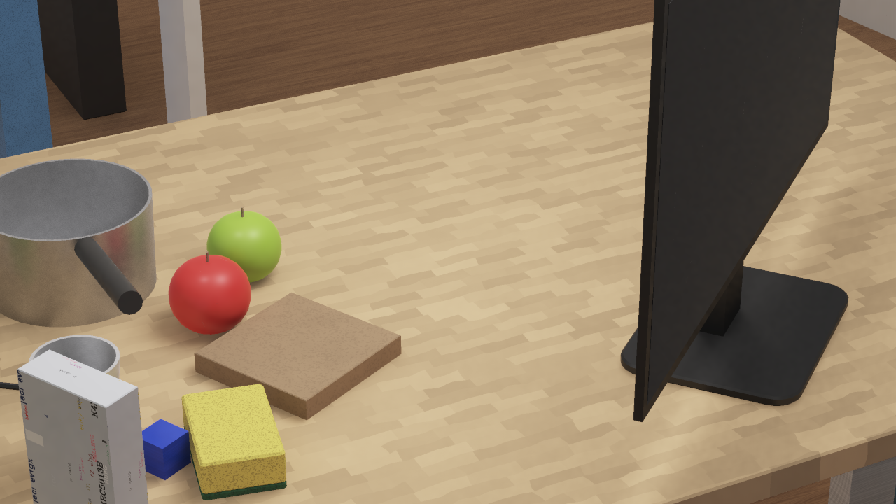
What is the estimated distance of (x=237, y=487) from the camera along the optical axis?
5.598 ft

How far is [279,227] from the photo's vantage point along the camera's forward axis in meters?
2.119

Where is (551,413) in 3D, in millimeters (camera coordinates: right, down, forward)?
(92, 143, 1818)

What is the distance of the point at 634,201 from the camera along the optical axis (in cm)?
216.5

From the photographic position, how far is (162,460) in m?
1.722

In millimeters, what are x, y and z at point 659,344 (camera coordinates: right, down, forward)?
(170, 74, 1652)

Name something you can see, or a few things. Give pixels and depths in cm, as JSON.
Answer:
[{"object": "sponge", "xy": [234, 442], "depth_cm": 171.5}, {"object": "monitor", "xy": [722, 194], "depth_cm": 175.5}]

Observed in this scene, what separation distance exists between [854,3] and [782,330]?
10.531ft

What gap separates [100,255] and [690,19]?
611 millimetres

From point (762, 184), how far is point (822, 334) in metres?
0.153

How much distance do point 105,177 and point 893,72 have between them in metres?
0.974

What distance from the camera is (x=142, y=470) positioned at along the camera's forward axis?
1.565 meters

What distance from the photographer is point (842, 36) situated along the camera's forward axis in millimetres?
2545

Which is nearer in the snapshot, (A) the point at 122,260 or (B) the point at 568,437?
(B) the point at 568,437

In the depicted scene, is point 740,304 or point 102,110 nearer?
point 740,304

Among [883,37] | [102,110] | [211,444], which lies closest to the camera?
[211,444]

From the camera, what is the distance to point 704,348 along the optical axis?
6.207 ft

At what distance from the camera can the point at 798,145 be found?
2.007 metres
